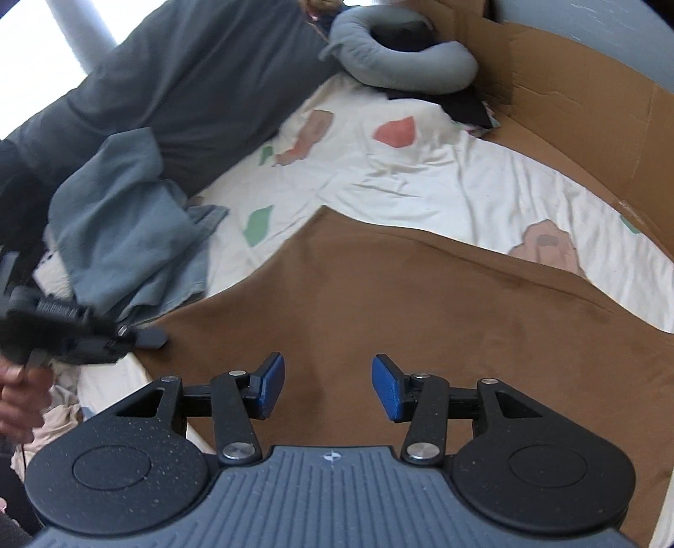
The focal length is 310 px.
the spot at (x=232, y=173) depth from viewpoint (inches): 25.1
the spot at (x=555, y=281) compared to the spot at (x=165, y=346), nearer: spot at (x=165, y=346)
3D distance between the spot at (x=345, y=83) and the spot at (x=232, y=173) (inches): 12.4
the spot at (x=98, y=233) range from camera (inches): 18.8
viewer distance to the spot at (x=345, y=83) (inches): 22.9
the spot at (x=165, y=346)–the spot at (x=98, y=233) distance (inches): 16.1
